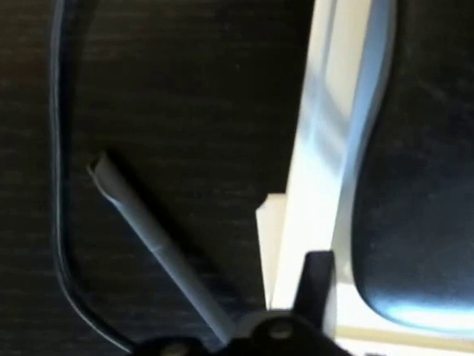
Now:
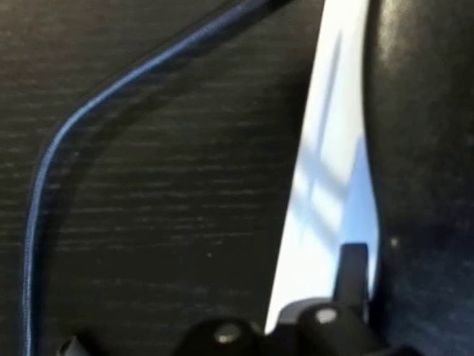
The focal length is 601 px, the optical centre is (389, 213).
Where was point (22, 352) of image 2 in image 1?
[51, 168]
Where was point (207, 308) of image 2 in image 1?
[236, 124]
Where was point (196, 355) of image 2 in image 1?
on the gripper
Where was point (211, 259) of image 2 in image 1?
[240, 72]
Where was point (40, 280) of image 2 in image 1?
[66, 92]
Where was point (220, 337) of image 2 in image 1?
on the gripper
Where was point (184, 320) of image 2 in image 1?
[212, 137]
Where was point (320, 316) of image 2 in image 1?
on the gripper
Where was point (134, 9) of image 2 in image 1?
out of view
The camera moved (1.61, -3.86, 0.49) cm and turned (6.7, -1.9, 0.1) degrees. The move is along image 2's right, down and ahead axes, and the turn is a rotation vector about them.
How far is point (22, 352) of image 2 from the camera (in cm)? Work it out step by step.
Same point in image 1: (51, 168)
Lens distortion: small
With the camera's turn undone = (51, 168) rotated by (-6.7, 1.9, -0.1) degrees = (77, 239)
Shift in y = 239 - 352 = -113 px
Pixels from centre = 239 - 213 = 26 px
Depth = (focal length * move down - pixels from centre * move ahead) / shift = (601 * (-3.86) - 26 * 0.49) / (-113) = (-2319.86 - 12.74) / (-113) = -2332.6 / (-113) = 20.6 cm
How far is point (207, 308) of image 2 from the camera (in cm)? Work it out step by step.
Same point in image 1: (236, 124)
Lens distortion: small
With the camera's turn undone = (236, 124) rotated by (-6.7, 1.9, -0.1) degrees = (258, 196)
Shift in y = 196 - 308 = -112 px
Pixels from centre = 196 - 213 = -17 px
Depth = (focal length * move down - pixels from centre * move ahead) / shift = (601 * (-3.86) - (-17) * 0.49) / (-112) = (-2319.86 - (-8.33)) / (-112) = -2311.53 / (-112) = 20.6 cm
